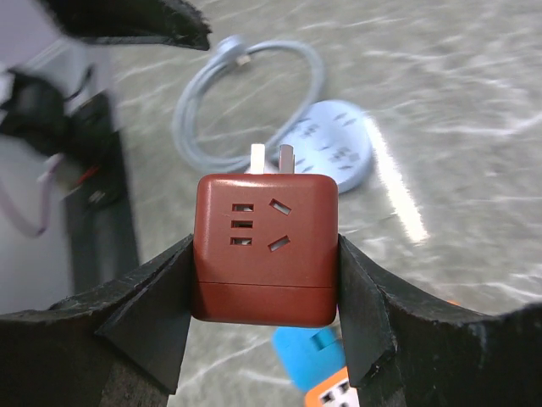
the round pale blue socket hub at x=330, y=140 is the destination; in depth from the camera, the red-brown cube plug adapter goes farther
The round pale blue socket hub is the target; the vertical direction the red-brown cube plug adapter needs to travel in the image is up.
